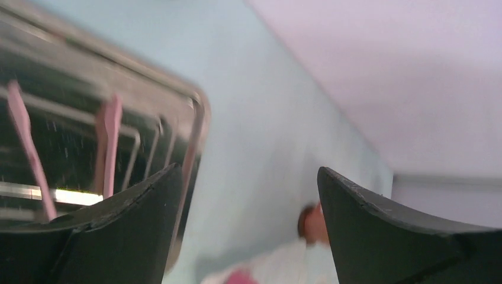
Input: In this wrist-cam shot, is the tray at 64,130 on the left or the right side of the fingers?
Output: Looks like left.
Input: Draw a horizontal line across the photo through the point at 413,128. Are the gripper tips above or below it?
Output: In the photo, the gripper tips are below the point at 413,128.
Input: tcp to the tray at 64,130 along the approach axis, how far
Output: I'd say 9.8 cm.
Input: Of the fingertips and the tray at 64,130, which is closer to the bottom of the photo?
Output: The fingertips are nearer the bottom of the photo than the tray at 64,130.
